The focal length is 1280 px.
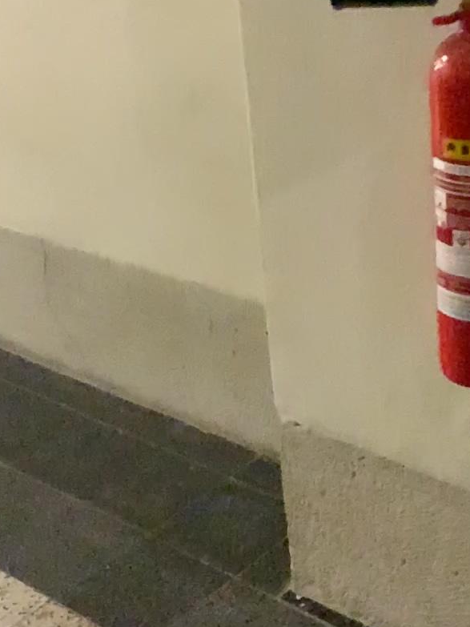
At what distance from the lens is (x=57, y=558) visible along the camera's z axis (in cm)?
214

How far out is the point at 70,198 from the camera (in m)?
2.50

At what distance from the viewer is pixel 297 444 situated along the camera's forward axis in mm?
1861

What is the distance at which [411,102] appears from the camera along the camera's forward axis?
1471mm

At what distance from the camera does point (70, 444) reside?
246 cm

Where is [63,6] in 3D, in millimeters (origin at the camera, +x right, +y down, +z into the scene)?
(-305, -549, 2279)

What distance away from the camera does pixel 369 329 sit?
65.8 inches

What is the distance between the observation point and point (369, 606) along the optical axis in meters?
1.88

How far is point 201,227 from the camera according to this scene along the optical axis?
225cm

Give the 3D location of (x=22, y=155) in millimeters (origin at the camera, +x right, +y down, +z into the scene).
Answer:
(-422, -313, 2554)

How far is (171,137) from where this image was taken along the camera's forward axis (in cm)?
221
